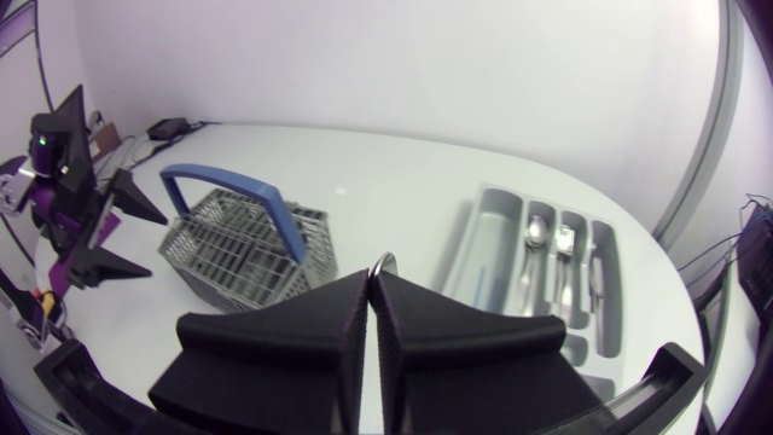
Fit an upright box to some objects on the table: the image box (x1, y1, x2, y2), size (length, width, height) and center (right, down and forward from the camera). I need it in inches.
- gray dishwasher cutlery basket: [159, 164, 337, 313], [11.6, 5.9, 8.4], [-8.1, 1.5, 12.4] in

